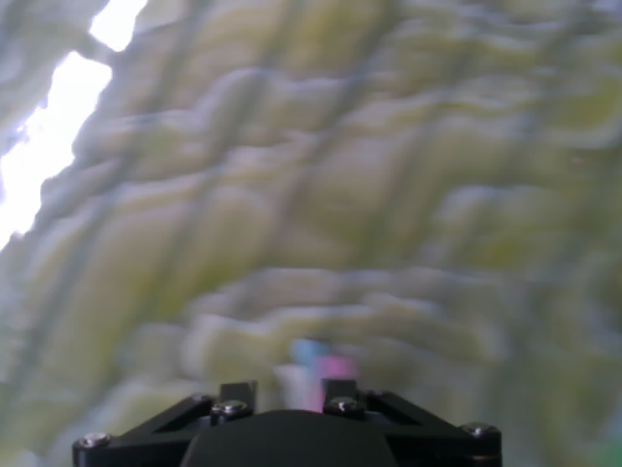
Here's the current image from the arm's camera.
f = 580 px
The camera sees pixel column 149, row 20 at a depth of 27.5 cm.
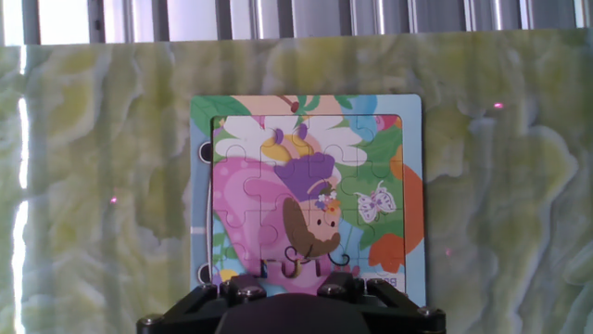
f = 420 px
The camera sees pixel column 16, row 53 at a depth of 26.2 cm.
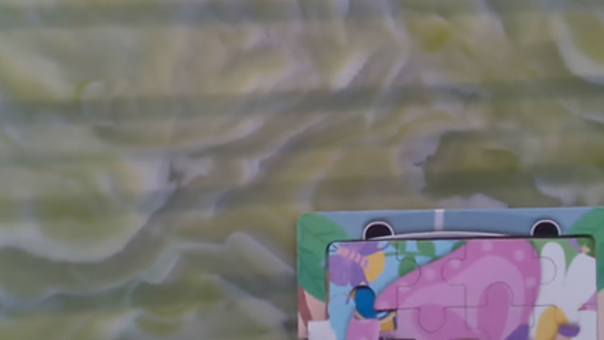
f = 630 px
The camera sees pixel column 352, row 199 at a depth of 27.8 cm.
